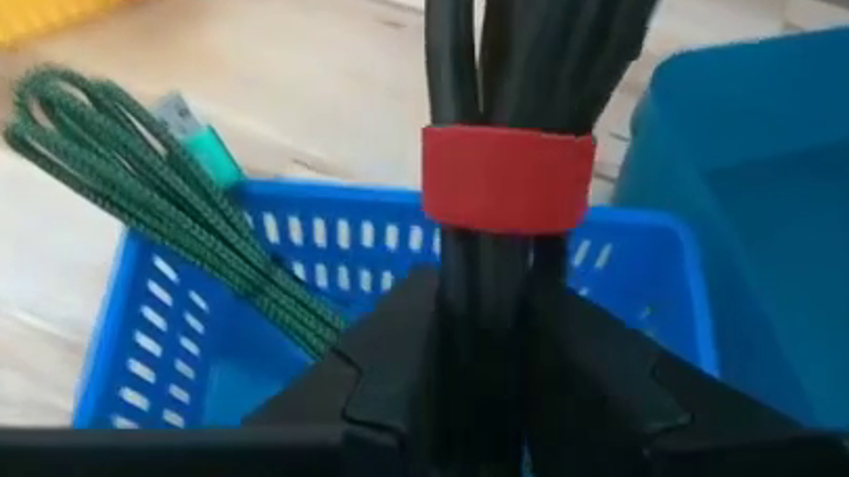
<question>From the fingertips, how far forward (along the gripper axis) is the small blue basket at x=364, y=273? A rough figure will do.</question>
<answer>9 cm</answer>
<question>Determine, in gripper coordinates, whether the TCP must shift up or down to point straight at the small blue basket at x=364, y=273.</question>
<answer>down</answer>
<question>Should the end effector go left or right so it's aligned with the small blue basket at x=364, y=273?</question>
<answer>left</answer>
